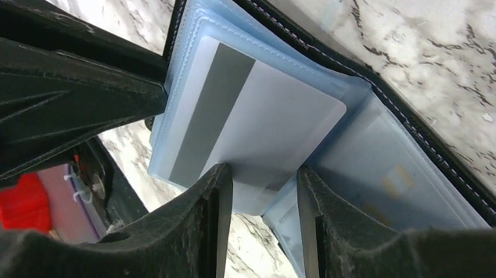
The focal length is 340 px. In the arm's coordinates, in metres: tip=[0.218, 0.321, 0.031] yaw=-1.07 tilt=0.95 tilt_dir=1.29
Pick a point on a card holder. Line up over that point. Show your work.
Card holder: at (459, 206)
Going straight down, the gripper lands at: (263, 171)
Gap right in the picture ~ 0.075 m
Gap up in the picture ~ 0.006 m, ignoring height (the point only appears below the landing spot because of the viewpoint)
Picture right, in the arm's axes = (cos(yaw), sin(yaw)) = (cos(-1.07), sin(-1.07)) = (0.480, -0.877)
Picture up, in the arm's axes = (-sin(yaw), cos(yaw)) = (0.877, 0.480)
Move = gap right * picture right + gap up * picture up = 0.075 * (0.480, -0.877) + 0.006 * (0.877, 0.480) = (0.041, -0.063) m
Target = tip + move = (0.218, 0.321) + (0.041, -0.063) = (0.259, 0.258) m
Length of the move = sqrt(0.041**2 + (-0.063)**2) = 0.075 m
Lined up to begin with (within 0.02 m)? 0.075 >= 0.02, so no
